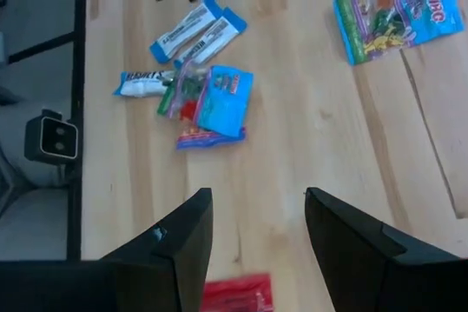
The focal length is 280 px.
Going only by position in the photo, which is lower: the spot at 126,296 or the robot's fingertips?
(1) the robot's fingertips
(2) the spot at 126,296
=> 2
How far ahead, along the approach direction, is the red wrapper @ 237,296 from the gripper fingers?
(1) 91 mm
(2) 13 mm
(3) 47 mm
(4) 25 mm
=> 1
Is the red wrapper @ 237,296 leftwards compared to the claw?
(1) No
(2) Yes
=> 2
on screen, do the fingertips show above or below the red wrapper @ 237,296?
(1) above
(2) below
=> 1
